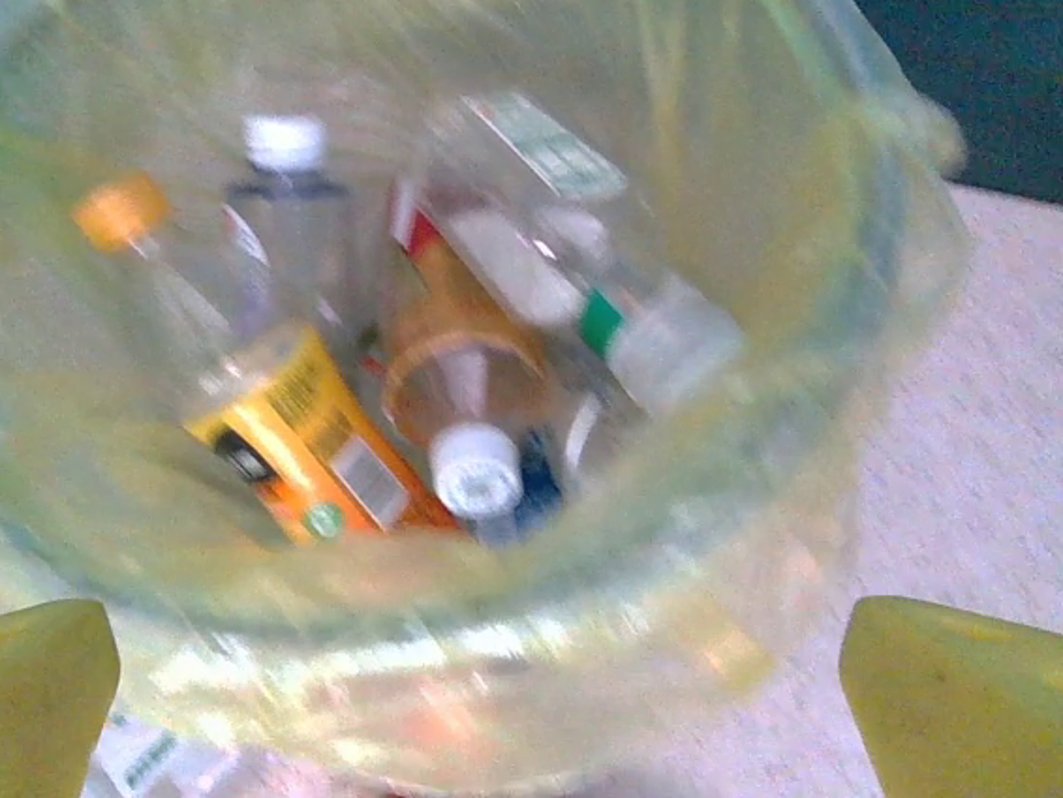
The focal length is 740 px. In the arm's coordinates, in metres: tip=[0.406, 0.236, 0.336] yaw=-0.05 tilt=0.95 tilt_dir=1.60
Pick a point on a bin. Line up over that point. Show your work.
Bin: pixel (680, 34)
Going straight down, the gripper lands at: (503, 668)
Gap right in the image ≈ 0.061 m
Gap up in the image ≈ 0.186 m
Image right, in the arm's axes = (cos(yaw), sin(yaw)) = (cos(-0.05), sin(-0.05)) = (0.999, -0.050)
Image up, in the arm's axes = (-sin(yaw), cos(yaw)) = (0.050, 0.999)
Move = gap right · image right + gap up · image up = 0.061 · (0.999, -0.050) + 0.186 · (0.050, 0.999) = (0.070, 0.183) m
Goal = tip + move = (0.406, 0.236) + (0.070, 0.183) = (0.476, 0.419) m
Length of the move = √(0.070² + 0.183²) = 0.196 m
Lined up to begin with (within 0.02 m)? 0.196 ≥ 0.02, so no
